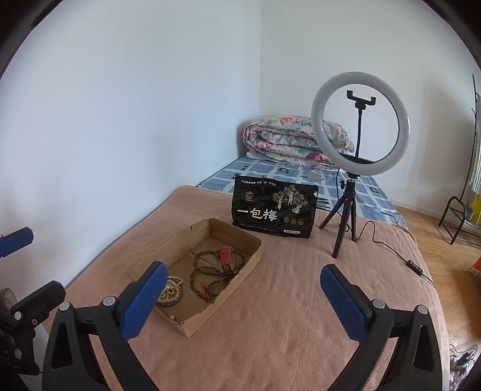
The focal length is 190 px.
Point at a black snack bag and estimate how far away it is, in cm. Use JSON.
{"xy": [266, 205], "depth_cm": 51.3}
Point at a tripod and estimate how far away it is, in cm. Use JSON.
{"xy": [348, 200], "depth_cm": 42.6}
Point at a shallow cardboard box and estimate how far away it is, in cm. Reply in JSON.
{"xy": [211, 234], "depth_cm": 49.7}
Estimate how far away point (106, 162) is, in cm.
39.8
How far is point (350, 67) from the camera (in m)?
1.033
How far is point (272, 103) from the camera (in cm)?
143.6
